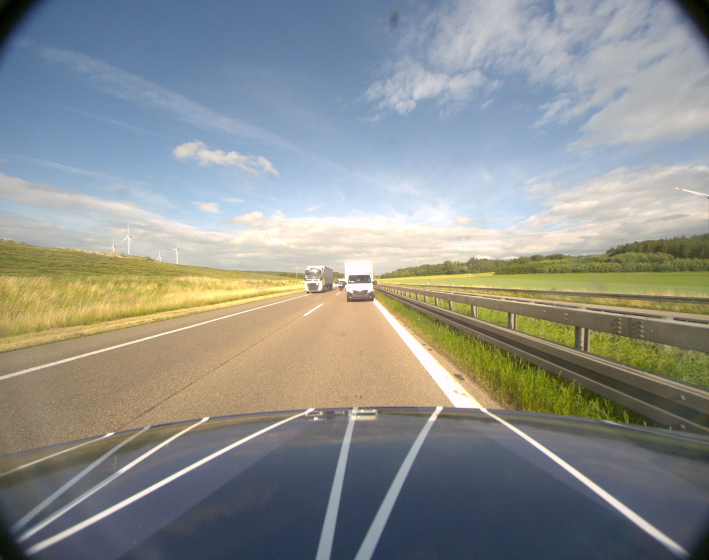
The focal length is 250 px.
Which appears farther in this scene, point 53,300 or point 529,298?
point 529,298

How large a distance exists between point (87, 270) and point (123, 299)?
26708mm

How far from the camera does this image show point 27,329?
9665 mm

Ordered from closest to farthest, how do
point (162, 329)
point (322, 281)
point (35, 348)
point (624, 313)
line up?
point (35, 348) < point (162, 329) < point (624, 313) < point (322, 281)

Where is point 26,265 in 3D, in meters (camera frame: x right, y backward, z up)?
(-40.17, -30.41, 2.10)

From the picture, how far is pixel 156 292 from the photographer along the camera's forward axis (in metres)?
28.0

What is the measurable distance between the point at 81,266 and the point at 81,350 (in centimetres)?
4851

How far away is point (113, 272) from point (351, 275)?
142ft

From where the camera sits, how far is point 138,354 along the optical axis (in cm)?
629

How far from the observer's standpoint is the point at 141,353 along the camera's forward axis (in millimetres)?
6309

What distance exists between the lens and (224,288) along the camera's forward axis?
39.8 m

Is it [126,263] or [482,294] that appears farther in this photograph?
[126,263]

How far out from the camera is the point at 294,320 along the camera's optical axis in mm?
11004

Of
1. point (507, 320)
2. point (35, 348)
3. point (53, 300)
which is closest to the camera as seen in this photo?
point (507, 320)

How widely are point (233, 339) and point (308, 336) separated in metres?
2.26

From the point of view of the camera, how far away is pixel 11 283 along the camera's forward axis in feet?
61.2

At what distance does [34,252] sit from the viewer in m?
46.2

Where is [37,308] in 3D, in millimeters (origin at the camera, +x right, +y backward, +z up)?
(-17563, -13745, -1400)

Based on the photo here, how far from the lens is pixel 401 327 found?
8789 millimetres

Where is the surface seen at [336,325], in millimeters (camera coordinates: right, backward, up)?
(-724, -9269, -1602)

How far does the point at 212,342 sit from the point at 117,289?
2522cm

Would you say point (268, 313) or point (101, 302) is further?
point (101, 302)

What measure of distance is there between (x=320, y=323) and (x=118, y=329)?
26.8ft
